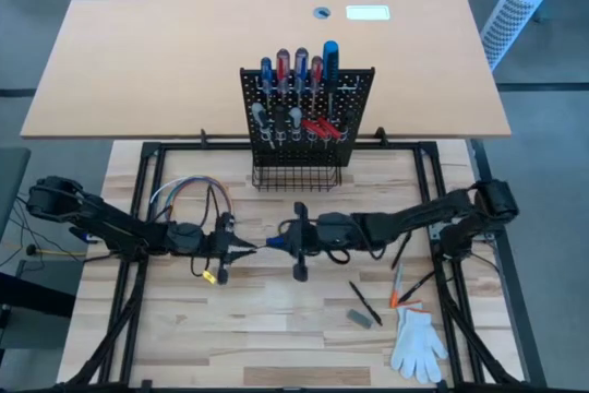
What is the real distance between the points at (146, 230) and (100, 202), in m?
0.129
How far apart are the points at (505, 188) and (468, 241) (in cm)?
23.8
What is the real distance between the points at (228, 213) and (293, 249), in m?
0.210
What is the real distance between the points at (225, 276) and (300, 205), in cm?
25.4
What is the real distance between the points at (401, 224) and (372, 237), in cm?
6.6
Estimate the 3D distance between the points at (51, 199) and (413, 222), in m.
0.725
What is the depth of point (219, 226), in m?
0.842
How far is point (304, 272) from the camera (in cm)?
76.5
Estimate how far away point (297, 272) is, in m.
0.760
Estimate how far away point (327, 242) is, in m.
0.771
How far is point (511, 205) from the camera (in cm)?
65.8
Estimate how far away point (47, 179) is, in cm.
69.2
